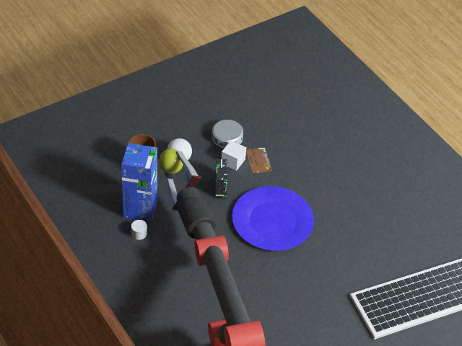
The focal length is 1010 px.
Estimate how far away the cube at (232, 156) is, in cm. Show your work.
Physical size ≈ 6.0 cm
Opposite edges: (227, 163), (241, 145)
Size in the image = √((241 - 227)² + (163 - 145)²) = 23 px
Depth = focal length · physical size / size in the image = 1010 · 6.0 / 23 = 263.5 cm
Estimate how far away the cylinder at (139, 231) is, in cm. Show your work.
Physical size ≈ 4.9 cm
Opposite edges: (139, 220), (139, 239)
Size in the image = 239 - 220 = 19 px
Depth = focal length · physical size / size in the image = 1010 · 4.9 / 19 = 260.5 cm
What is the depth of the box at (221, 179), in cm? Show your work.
Physical size ≈ 10.1 cm
Opposite edges: (221, 158), (221, 197)
Size in the image = 197 - 158 = 39 px
Depth = focal length · physical size / size in the image = 1010 · 10.1 / 39 = 261.6 cm
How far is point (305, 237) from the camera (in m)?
2.542
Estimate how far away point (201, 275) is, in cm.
246.4
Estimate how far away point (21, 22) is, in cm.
404.8
